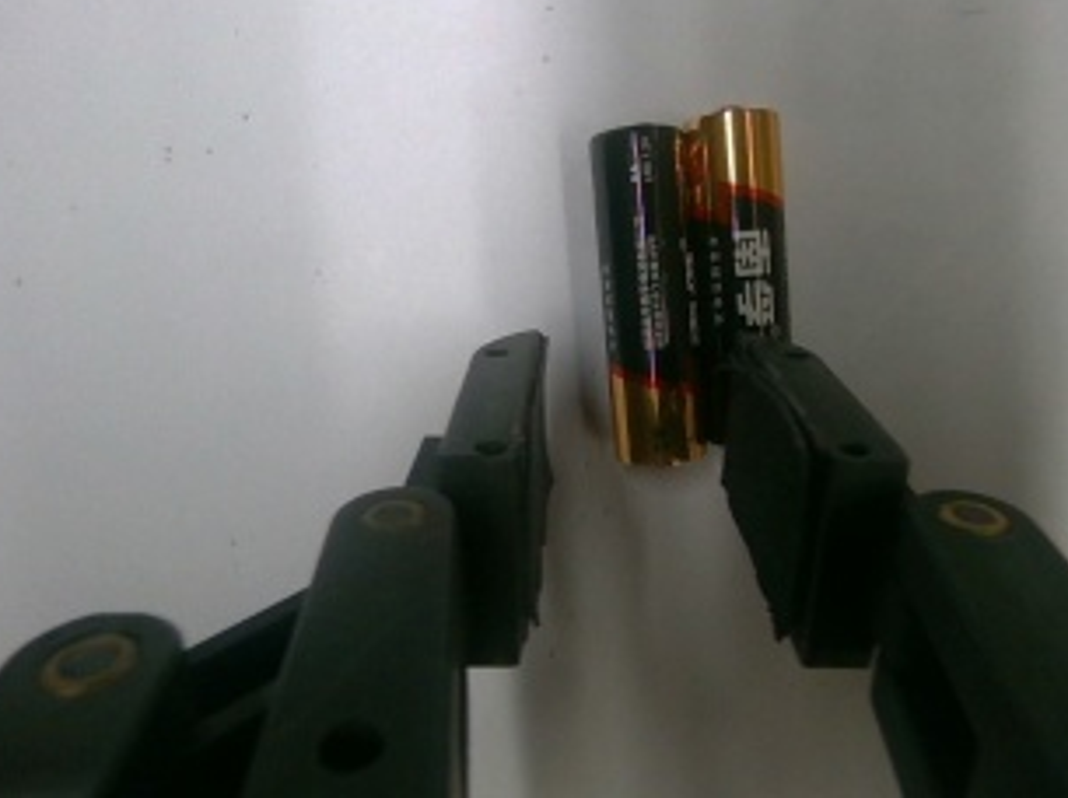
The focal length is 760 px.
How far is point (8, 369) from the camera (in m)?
0.117
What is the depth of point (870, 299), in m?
0.125
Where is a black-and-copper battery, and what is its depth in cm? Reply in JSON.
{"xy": [632, 152], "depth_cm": 10.8}
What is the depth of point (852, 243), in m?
0.124
